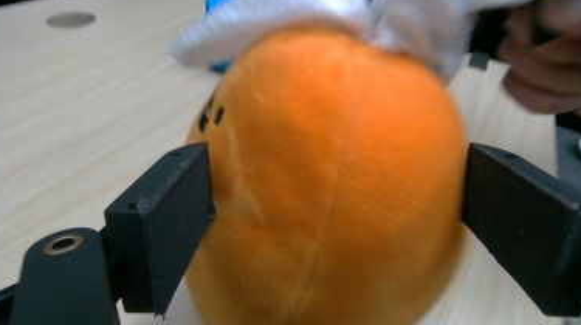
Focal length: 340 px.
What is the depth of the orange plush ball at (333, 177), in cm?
9.4
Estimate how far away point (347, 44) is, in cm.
10.3
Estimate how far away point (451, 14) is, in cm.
10.0
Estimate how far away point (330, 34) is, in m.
0.104
